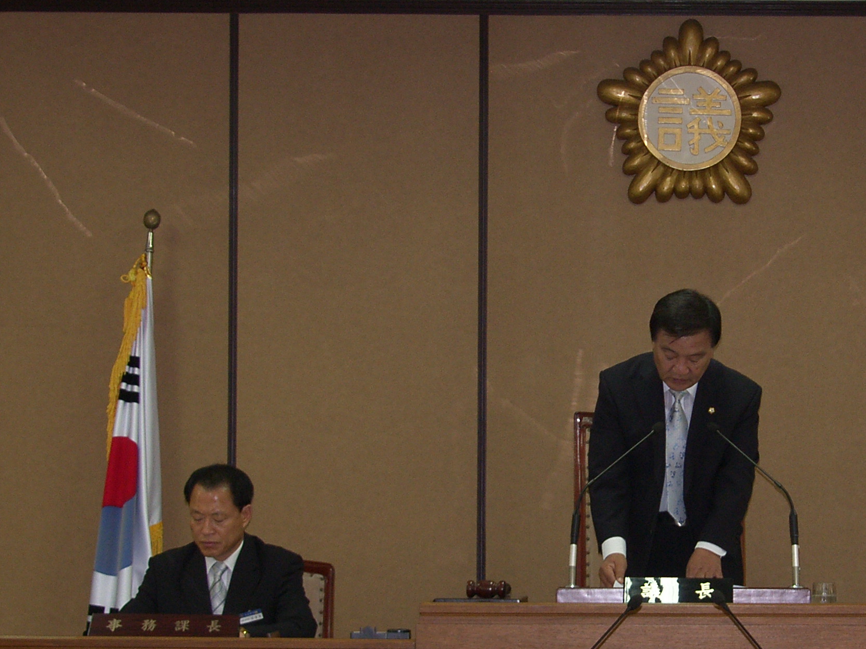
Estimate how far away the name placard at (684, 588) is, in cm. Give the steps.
Edge pixels: (624, 589), (733, 591)
True size ≈ 28.7 cm
Apparent size = sqrt((733 - 624)^2 + (591 - 589)^2) = 109 px
Focal length ≈ 2950 px
Depth = focal length * true size / apparent size = 2950 * 28.7 / 109 = 776.7 cm
